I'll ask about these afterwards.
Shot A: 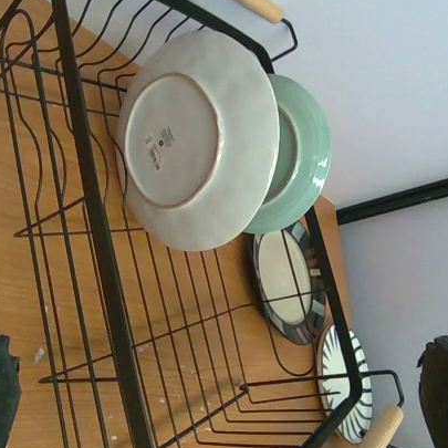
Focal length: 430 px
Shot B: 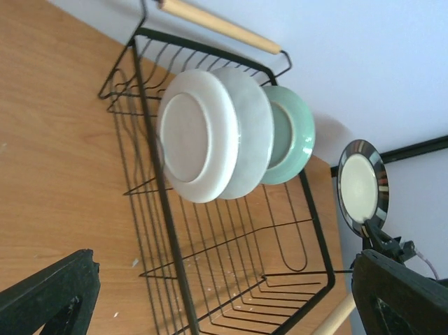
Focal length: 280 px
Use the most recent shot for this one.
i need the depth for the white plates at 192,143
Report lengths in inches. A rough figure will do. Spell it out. fifteen inches
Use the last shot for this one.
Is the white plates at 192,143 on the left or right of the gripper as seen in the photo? left
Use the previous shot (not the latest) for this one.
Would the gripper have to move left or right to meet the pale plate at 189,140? left
